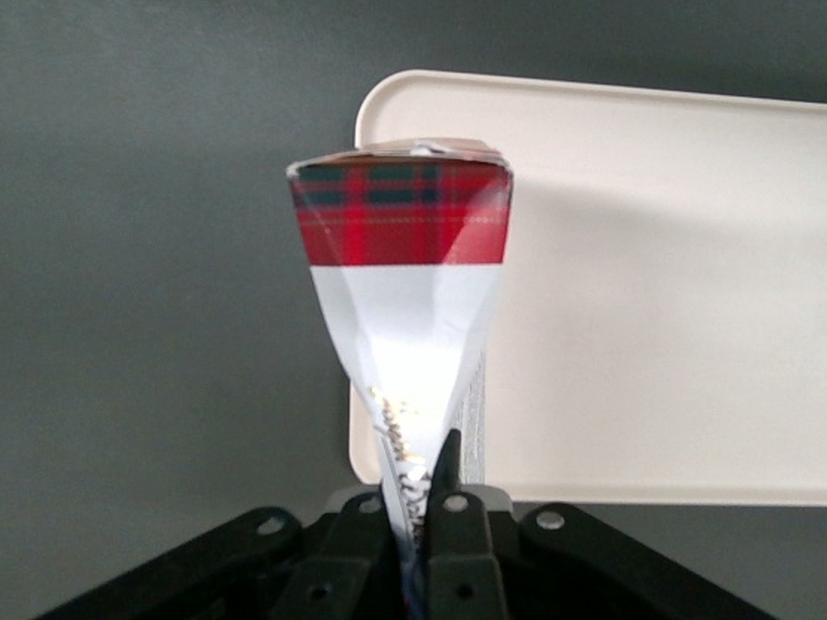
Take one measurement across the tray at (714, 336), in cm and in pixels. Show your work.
Actual span ~ 26.7 cm
Opposite edges: (632, 501), (653, 92)
Apparent span = sqrt((653 - 632)**2 + (501 - 92)**2) = 410 px
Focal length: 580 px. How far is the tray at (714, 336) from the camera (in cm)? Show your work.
Distance = focal length * actual span / apparent span = 580 * 26.7 / 410 = 37.8 cm
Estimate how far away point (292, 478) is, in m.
0.38
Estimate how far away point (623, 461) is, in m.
0.38
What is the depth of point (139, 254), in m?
0.33
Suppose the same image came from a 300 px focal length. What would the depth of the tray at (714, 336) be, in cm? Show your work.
Distance = focal length * actual span / apparent span = 300 * 26.7 / 410 = 19.5 cm
